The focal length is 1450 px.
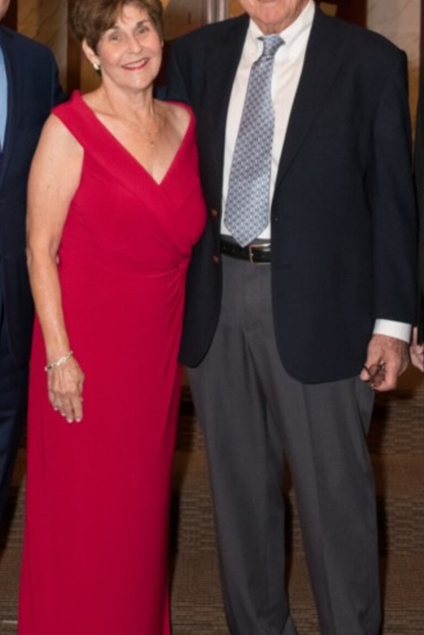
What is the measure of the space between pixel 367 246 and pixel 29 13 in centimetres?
603

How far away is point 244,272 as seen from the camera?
3094mm

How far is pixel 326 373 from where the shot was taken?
9.96 feet

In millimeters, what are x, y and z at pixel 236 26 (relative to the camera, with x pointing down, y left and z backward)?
(-654, -55, -3230)

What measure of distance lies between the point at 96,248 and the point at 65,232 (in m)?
0.08

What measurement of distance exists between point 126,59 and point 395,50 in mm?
576

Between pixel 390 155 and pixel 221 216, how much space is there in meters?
0.39

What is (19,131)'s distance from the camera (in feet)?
10.2

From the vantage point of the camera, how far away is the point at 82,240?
119 inches

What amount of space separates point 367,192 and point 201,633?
1.17 meters

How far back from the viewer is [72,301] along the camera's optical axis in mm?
3051

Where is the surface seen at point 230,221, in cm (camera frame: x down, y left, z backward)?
(-21, -4, -310)

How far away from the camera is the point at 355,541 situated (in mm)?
3137

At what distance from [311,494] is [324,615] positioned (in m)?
0.28

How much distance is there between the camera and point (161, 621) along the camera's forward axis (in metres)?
3.31

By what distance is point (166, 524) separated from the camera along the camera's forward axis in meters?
3.26

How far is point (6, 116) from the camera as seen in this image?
3.10 meters

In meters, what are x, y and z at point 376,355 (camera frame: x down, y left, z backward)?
(0.08, -0.34, -3.04)
